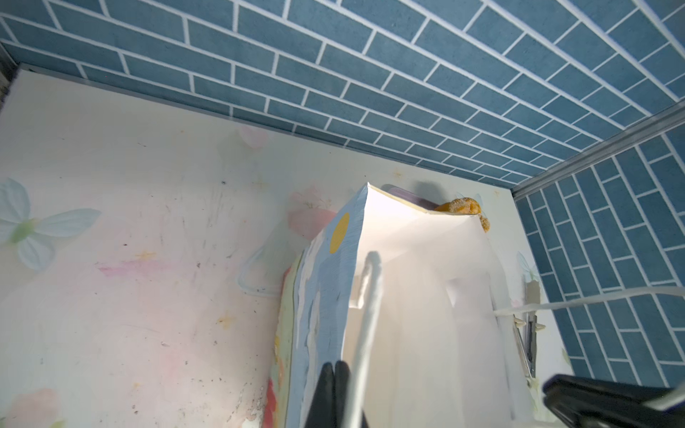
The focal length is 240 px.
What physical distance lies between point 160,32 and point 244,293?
362 mm

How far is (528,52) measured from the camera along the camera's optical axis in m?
0.39

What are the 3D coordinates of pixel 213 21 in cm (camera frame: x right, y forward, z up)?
(-16.3, 32.4, 26.7)

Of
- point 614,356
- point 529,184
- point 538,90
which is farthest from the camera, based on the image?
point 529,184

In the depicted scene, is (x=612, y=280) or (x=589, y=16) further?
(x=612, y=280)

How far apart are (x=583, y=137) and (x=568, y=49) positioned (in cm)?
32.0

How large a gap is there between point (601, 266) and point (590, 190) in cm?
19.3

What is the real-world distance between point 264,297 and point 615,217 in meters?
0.87

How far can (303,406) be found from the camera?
0.14 m

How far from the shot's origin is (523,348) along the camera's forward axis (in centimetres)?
55.9

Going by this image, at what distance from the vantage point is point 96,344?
28.3 centimetres

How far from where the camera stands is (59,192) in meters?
0.32

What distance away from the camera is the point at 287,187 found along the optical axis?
45.2 cm

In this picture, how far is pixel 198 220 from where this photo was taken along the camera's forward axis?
37.3 cm

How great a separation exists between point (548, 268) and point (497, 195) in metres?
0.25

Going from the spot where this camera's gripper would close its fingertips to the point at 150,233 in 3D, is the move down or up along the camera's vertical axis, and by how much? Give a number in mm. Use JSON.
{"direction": "up", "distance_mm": 51}

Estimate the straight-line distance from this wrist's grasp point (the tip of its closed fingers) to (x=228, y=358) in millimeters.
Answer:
297

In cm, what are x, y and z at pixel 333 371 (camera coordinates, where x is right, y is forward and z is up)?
(0.0, 8.7, -4.7)

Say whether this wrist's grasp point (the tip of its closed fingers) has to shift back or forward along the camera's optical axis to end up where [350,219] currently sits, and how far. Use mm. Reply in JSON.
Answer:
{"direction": "forward", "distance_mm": 54}

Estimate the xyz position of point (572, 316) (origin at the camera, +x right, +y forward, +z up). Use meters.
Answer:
(0.672, 0.675, -0.219)

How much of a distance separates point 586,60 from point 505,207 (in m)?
0.39

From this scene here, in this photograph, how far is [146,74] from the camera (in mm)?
381

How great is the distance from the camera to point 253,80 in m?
0.40

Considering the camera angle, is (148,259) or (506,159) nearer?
(148,259)

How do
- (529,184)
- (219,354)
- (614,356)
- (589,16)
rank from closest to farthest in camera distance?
(219,354) → (589,16) → (614,356) → (529,184)

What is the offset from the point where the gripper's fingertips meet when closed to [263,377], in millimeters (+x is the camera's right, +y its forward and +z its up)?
(-98, 244, -139)
